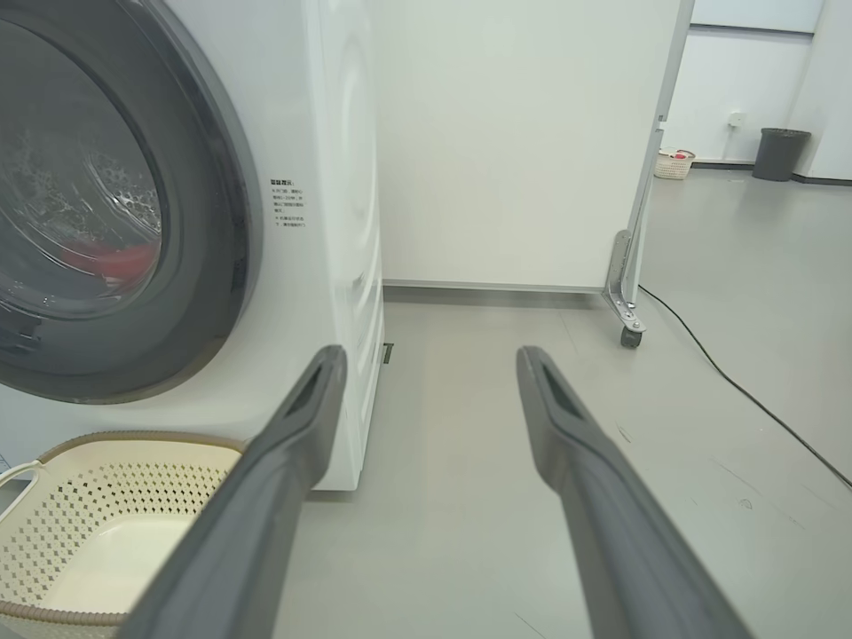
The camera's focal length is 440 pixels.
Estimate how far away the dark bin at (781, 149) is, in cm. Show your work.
Real size ≈ 26.5 cm
Opposite edges: (776, 180), (786, 129)
Apparent size = √((786 − 776)² + (180 − 129)²) = 52 px
Distance = focal length × real size ÷ apparent size = 440 × 26.5 ÷ 52 = 224.2 cm
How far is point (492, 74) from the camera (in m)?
0.83
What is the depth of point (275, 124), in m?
0.36
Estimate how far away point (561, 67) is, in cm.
81.6
